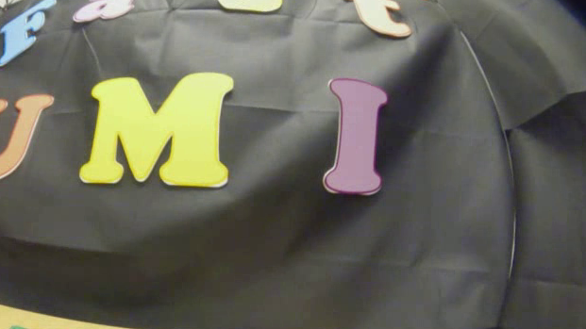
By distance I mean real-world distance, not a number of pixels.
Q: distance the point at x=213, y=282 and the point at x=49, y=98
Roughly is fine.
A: 0.70 m
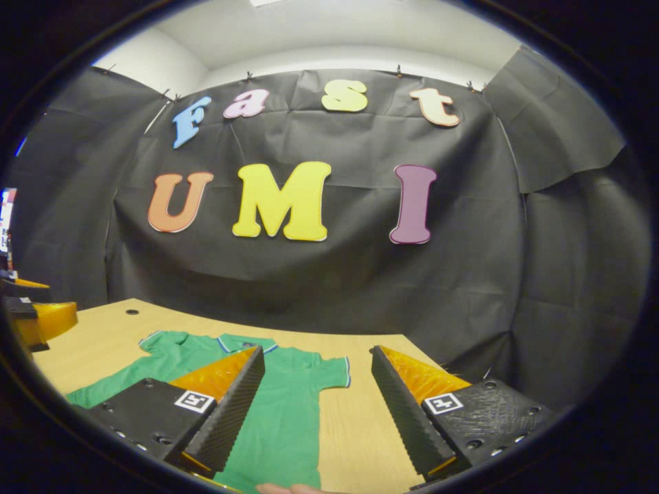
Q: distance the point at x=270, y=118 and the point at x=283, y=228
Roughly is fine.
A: 0.57 m
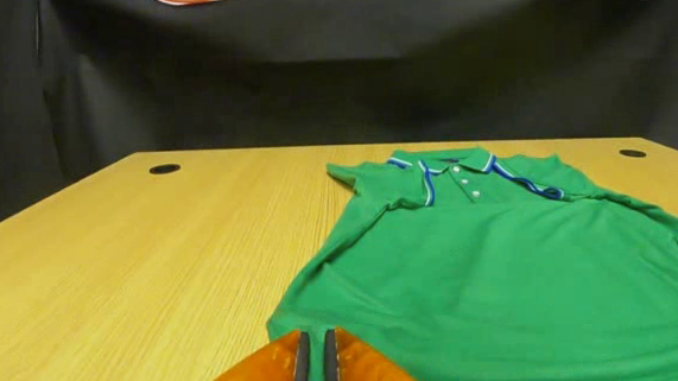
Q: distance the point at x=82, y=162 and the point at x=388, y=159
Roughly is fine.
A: 0.68 m
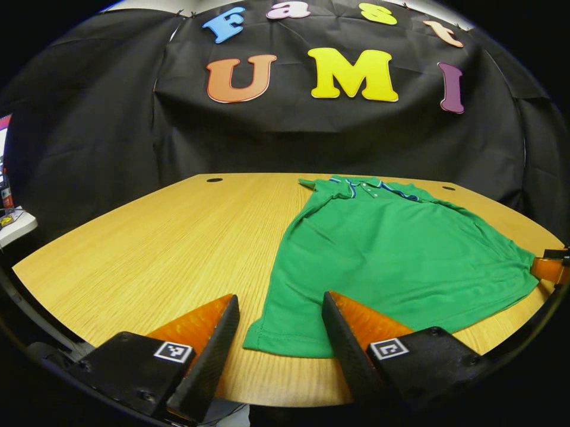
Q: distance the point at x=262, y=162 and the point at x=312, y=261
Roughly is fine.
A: 0.60 m
